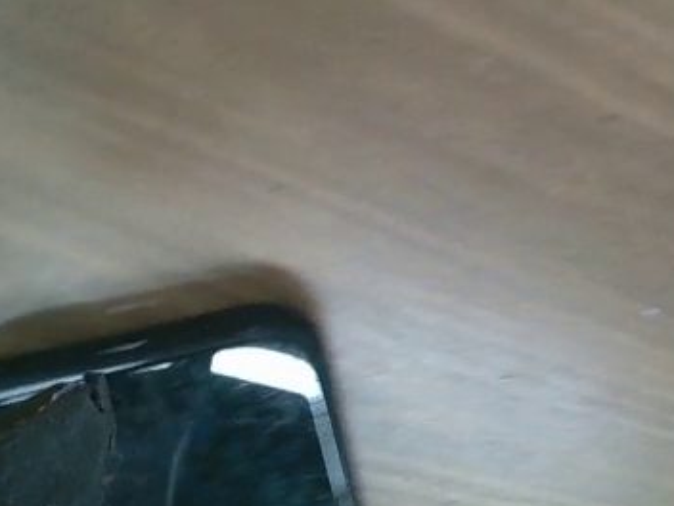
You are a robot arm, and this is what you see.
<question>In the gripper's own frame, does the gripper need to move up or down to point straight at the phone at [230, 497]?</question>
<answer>down</answer>
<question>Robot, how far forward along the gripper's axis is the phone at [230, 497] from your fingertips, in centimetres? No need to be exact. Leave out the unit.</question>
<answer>4</answer>
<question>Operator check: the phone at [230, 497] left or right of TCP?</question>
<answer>left</answer>
